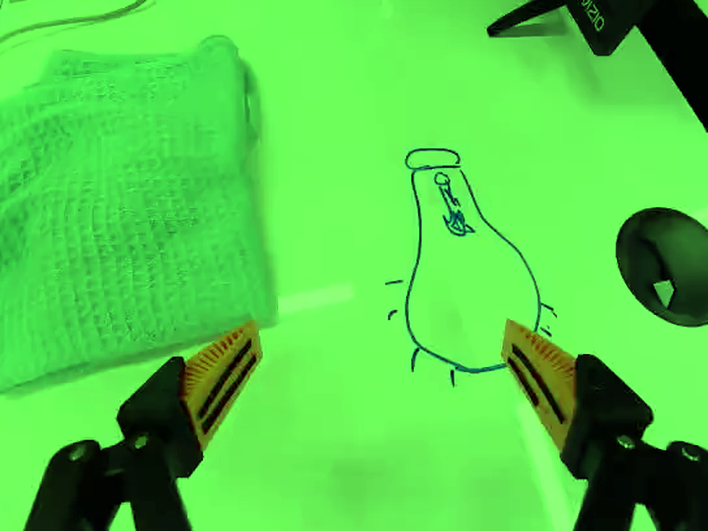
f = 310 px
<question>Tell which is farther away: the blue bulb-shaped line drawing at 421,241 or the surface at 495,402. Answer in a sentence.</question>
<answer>The blue bulb-shaped line drawing at 421,241 lies farther out.</answer>
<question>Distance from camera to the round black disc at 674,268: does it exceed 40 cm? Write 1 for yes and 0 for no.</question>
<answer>0</answer>
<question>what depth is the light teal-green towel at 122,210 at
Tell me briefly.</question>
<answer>Close to 20.4 cm.</answer>
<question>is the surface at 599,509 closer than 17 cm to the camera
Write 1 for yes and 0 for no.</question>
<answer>1</answer>
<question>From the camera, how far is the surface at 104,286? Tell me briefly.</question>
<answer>Roughly 19.5 cm from the viewpoint.</answer>
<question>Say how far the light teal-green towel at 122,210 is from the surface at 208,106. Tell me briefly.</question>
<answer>approx 9.4 cm</answer>
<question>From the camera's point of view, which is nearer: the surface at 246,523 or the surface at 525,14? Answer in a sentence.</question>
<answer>It looks like the surface at 246,523 is nearer.</answer>
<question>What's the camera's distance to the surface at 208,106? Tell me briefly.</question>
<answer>Depth: 23.1 cm.</answer>
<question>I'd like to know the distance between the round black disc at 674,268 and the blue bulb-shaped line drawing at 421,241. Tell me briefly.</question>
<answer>Close to 18.5 cm.</answer>
